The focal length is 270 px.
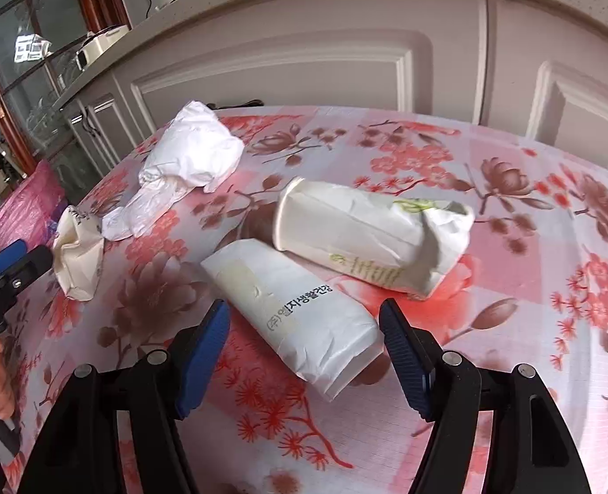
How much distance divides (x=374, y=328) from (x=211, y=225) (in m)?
0.15

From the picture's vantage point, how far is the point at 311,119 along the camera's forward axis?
0.28 m

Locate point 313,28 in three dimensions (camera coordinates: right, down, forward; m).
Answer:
(0.012, -0.256, 0.245)

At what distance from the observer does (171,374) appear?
0.07 meters

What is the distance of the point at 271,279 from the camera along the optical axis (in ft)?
0.41

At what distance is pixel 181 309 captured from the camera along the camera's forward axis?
0.16 meters

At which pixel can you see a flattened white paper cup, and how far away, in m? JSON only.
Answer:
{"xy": [293, 302], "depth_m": 0.113}

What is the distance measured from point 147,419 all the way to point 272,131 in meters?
0.29

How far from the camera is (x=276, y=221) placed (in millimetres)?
133

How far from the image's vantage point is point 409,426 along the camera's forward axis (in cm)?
9.5

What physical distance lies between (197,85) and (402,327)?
0.49 metres

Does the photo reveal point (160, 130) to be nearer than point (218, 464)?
No

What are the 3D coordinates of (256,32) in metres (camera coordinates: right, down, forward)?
(-0.063, -0.281, 0.275)

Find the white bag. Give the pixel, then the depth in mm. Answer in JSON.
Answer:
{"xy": [192, 157], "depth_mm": 195}

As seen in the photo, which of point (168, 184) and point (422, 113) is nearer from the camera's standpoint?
point (168, 184)

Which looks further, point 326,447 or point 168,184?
point 168,184

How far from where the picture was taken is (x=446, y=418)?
5.0cm

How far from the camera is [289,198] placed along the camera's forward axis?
12.6 centimetres

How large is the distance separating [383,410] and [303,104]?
1.199 ft
